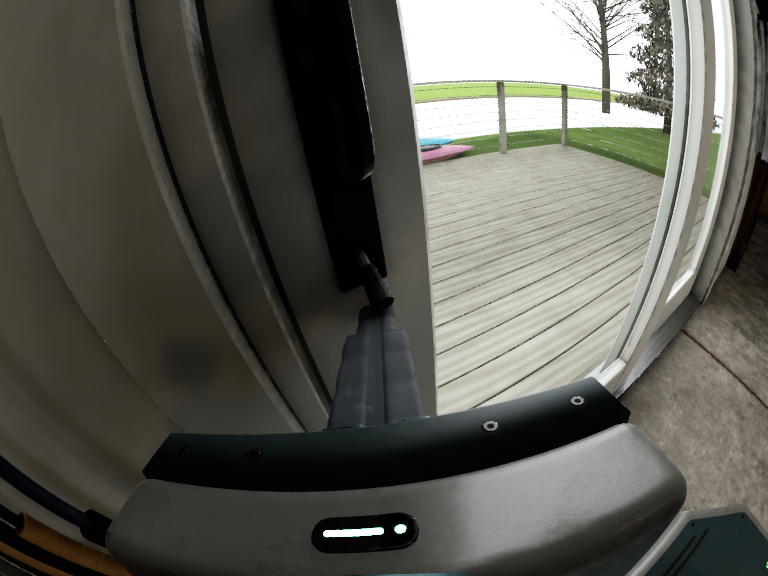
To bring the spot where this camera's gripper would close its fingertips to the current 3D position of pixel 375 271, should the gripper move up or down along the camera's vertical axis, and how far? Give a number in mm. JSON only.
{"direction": "up", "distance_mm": 32}

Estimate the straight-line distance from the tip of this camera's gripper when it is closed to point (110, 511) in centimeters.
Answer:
41.9

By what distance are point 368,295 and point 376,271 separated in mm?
16

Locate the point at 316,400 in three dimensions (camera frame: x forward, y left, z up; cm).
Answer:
(22.9, 5.2, -8.7)

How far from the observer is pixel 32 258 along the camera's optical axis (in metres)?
0.09

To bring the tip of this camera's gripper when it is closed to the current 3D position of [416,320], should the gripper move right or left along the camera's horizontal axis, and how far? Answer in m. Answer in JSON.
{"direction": "right", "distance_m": 0.031}

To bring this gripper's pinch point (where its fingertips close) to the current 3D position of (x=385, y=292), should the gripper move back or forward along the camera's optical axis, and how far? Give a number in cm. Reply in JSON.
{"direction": "back", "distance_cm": 2.7}

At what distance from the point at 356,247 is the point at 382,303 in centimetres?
4.2

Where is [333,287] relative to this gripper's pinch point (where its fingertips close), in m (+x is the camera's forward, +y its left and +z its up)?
(0.007, 0.031, 0.022)

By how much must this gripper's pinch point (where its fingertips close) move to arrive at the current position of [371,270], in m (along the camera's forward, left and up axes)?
(-0.019, 0.004, 0.032)

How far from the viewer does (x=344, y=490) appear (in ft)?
0.18

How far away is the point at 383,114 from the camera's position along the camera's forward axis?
0.544ft

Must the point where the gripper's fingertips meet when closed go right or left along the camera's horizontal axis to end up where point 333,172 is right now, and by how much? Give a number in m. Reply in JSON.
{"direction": "left", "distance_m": 0.025}

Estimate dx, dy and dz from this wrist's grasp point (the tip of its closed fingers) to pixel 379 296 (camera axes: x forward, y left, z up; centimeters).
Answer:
(-2.8, -0.1, 1.7)

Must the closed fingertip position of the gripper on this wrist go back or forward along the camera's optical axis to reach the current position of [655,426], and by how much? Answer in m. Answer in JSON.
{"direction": "forward", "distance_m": 0.521}

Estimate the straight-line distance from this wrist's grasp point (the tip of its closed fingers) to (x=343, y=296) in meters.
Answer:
0.03

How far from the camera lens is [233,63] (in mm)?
120

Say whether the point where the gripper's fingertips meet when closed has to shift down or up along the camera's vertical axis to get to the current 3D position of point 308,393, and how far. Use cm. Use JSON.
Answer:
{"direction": "down", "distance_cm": 5.7}

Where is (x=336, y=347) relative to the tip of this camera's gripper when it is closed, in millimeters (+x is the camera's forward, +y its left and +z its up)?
(35, 34, -25)
